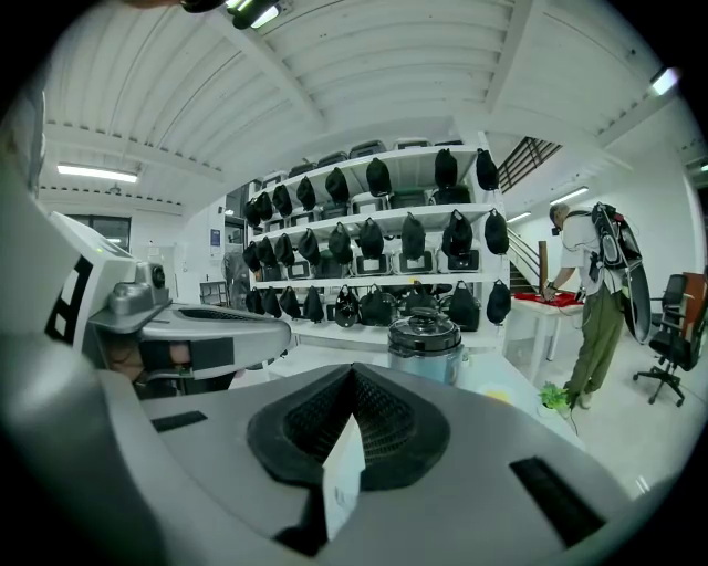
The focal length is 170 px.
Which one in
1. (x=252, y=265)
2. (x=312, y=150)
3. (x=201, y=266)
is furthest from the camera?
(x=201, y=266)

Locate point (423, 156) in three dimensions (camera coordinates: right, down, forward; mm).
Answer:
(481, -855, 922)

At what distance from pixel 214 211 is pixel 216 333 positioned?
5.416 m

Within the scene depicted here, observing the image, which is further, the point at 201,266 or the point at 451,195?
the point at 201,266

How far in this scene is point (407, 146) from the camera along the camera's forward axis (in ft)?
3.323

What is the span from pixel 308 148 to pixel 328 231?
4.854 ft

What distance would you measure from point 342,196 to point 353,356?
1.514 meters

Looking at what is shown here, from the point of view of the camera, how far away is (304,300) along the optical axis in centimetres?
129.2

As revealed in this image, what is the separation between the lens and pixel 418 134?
1.449 metres

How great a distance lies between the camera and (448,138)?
99.7cm

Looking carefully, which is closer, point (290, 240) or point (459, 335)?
point (459, 335)

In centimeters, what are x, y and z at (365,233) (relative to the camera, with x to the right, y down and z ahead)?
(7.9, -28.6, 95.5)

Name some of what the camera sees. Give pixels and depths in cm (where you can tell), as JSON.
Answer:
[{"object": "person", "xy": [599, 299]}, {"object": "cooker", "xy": [426, 336], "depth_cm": 45.7}]

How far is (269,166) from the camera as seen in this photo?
2014 millimetres

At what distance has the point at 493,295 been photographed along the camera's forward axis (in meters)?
0.793

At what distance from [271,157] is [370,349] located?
2.845 metres

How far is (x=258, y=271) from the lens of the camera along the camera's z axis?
1431 millimetres

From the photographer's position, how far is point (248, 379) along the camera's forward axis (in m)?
1.494
